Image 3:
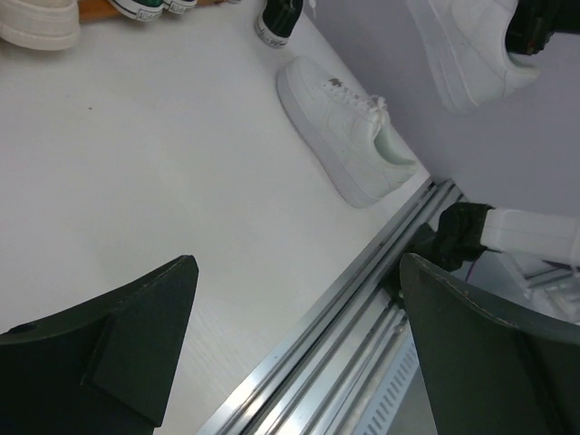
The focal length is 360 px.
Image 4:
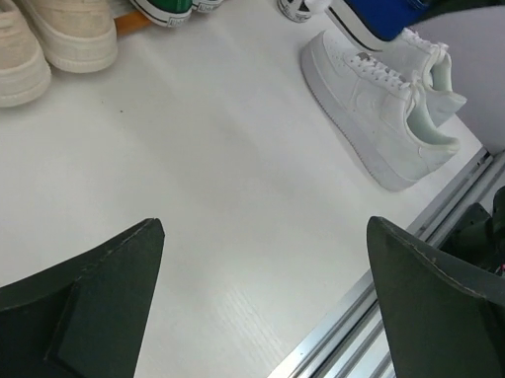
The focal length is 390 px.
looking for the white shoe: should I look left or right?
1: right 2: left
1
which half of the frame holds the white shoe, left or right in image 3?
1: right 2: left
2
